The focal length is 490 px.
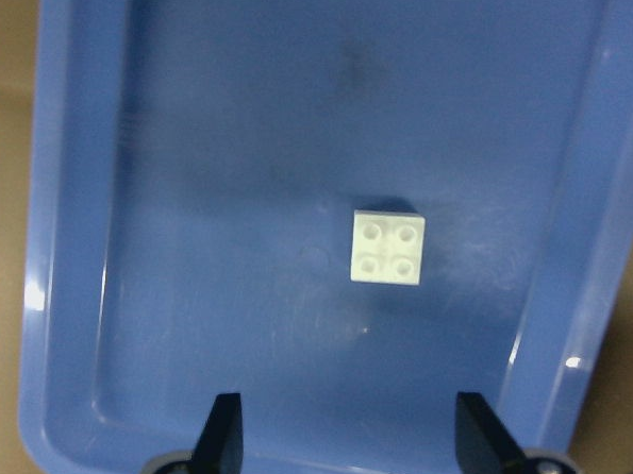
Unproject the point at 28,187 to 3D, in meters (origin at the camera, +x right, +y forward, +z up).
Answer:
(-0.156, 0.265, 0.027)

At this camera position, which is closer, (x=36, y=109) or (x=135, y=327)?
(x=36, y=109)

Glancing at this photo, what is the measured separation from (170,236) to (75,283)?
5.2 cm

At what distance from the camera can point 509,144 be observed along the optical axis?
0.798 ft

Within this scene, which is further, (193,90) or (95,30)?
(193,90)

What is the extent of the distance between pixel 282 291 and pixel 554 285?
13.6cm

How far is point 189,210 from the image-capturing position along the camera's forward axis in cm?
26.0

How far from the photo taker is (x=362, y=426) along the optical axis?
10.85 inches

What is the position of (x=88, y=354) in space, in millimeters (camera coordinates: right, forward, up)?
(-124, 269, -64)

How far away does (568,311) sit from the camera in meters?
0.23

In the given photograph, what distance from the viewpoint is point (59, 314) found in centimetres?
24.6

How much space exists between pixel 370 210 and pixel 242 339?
100mm

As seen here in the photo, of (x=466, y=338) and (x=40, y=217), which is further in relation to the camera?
(x=466, y=338)

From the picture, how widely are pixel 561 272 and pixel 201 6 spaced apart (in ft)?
0.71

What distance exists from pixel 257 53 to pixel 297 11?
28 mm

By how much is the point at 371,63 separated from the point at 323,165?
0.06m

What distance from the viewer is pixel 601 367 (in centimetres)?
26.1

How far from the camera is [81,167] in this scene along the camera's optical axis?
0.777 feet

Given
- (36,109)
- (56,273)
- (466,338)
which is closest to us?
(36,109)

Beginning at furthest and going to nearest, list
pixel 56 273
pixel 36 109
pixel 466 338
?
pixel 466 338 > pixel 56 273 > pixel 36 109

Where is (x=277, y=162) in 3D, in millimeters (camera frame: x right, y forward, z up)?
(-20, 252, 39)

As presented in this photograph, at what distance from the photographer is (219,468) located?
0.384ft

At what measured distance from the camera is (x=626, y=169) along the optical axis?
0.21 metres
